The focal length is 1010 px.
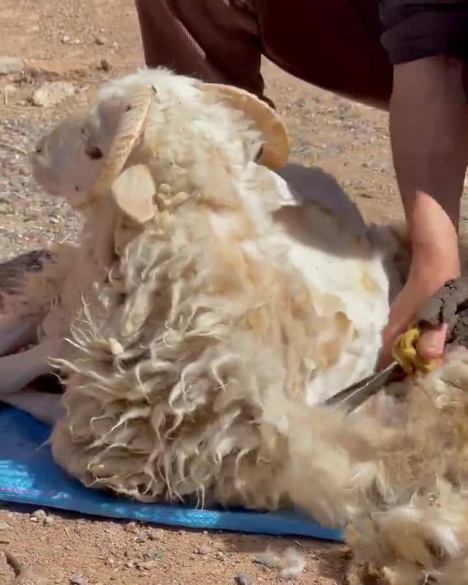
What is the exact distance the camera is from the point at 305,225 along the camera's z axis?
1.90m

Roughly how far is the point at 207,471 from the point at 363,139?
2644 millimetres

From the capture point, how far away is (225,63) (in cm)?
249

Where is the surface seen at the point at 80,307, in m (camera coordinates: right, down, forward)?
(-0.29, 0.03, 1.89)

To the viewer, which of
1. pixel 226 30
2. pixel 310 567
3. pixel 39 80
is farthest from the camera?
pixel 39 80

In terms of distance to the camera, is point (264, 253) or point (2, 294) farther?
point (2, 294)

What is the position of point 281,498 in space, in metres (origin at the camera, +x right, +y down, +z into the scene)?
(0.08, 0.35, 1.69)

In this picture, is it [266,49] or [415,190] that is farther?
[266,49]

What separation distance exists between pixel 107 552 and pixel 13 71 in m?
3.75

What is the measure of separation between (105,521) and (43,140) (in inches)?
30.4

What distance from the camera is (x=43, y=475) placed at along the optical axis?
1.84 m

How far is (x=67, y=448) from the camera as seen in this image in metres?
1.82

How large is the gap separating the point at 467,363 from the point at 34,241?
5.80ft

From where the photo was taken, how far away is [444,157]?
1.87 m

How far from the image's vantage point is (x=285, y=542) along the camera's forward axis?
5.41 feet

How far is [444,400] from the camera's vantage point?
164cm

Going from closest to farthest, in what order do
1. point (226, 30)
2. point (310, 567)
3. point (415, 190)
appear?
point (310, 567) < point (415, 190) < point (226, 30)

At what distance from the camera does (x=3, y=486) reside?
5.92ft

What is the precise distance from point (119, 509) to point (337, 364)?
0.46 metres

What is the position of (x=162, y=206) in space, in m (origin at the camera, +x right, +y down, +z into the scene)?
(-0.12, -0.15, 1.75)

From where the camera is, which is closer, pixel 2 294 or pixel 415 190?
pixel 415 190

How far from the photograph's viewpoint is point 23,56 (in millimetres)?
5297

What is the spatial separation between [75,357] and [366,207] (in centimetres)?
152
